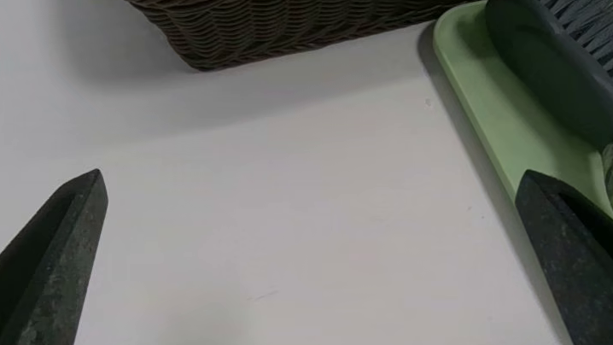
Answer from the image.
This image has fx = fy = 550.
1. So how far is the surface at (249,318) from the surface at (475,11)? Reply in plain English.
Roughly 0.265 m in a straight line.
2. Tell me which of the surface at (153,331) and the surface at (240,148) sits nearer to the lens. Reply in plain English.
That would be the surface at (153,331).
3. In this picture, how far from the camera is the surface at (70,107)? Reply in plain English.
Roughly 0.369 m.
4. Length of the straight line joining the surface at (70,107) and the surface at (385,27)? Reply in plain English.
My estimate is 0.227 m.
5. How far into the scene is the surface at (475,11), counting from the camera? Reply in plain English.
The depth is 0.401 m.
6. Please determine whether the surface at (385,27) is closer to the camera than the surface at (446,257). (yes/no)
No
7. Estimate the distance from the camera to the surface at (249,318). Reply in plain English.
It's about 0.289 m away.
